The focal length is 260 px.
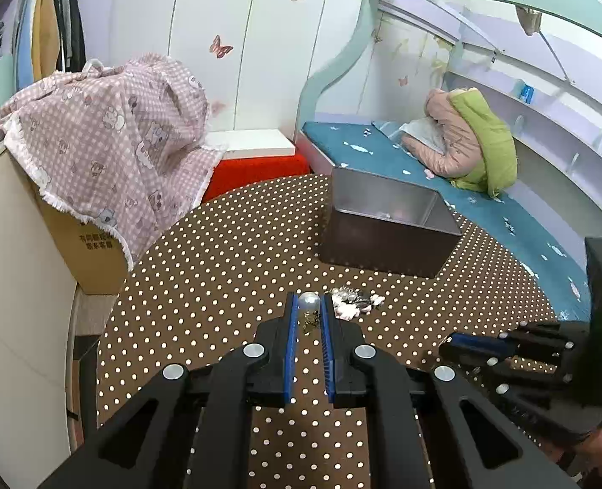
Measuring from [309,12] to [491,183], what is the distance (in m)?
1.363

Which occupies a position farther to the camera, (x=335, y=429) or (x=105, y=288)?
(x=105, y=288)

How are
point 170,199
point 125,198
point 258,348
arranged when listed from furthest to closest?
1. point 170,199
2. point 125,198
3. point 258,348

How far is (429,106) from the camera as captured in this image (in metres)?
1.254

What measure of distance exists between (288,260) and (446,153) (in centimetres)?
129.7

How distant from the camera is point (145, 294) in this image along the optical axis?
0.681 ft

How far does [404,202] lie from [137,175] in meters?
0.668

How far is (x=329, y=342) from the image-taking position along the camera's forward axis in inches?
3.34

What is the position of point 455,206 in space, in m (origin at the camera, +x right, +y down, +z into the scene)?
(0.708, -0.170, 1.032)

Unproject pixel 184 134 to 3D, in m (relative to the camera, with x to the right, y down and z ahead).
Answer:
(-0.467, -0.434, 0.897)

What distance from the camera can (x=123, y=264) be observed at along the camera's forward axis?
31.99 inches

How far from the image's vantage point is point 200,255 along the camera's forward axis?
0.837ft

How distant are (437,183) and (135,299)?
1.335 meters

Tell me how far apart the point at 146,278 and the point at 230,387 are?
21.0cm

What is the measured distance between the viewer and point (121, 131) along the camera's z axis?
0.508 meters

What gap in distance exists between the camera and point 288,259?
0.270 m

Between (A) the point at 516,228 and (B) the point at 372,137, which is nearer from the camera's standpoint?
(A) the point at 516,228

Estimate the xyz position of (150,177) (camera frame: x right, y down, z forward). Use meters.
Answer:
(-0.446, -0.193, 0.659)

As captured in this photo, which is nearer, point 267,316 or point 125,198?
point 267,316

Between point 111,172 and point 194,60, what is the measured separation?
2.810 ft

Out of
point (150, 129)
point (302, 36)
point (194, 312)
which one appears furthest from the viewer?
point (302, 36)

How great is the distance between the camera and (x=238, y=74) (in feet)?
3.769

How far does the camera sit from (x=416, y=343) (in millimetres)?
212
